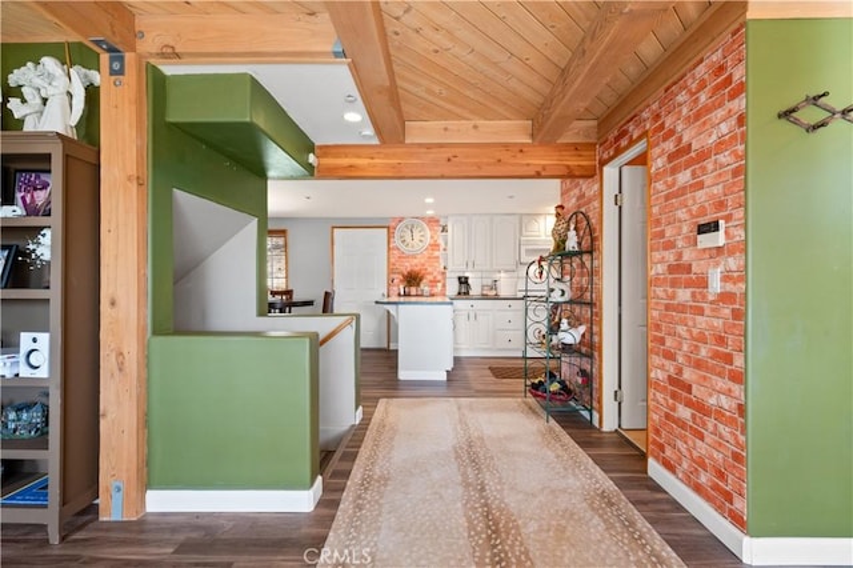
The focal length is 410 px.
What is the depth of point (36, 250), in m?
2.03
